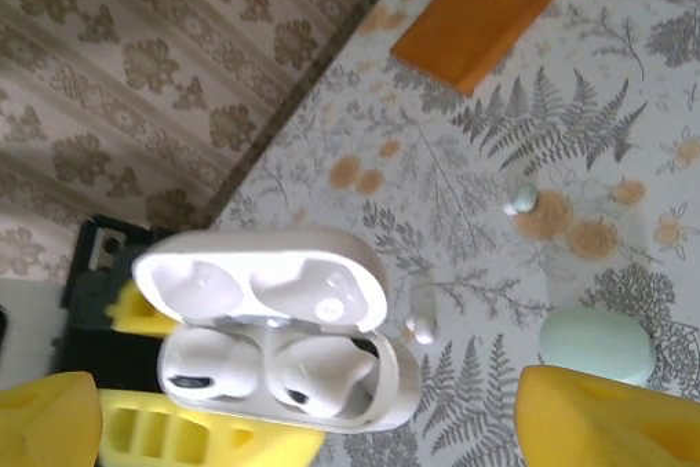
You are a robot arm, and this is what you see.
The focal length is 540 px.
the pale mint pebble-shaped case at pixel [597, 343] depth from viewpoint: 11.8 inches
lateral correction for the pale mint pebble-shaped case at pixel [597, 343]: Right
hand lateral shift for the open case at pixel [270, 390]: Left: 0.3 inches
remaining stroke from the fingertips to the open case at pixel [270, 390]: 0.6 inches
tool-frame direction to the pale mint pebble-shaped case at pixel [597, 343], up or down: Down
